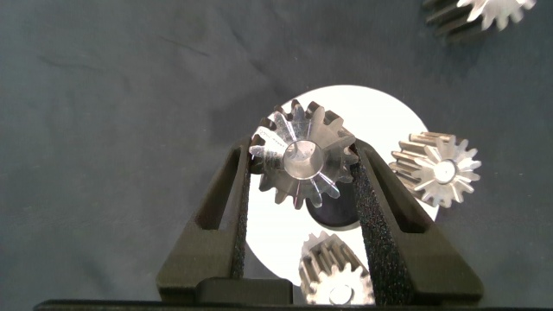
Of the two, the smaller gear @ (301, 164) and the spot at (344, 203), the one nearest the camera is the smaller gear @ (301, 164).
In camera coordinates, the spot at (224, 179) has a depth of 9.5 cm.
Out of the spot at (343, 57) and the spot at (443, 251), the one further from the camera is the spot at (343, 57).
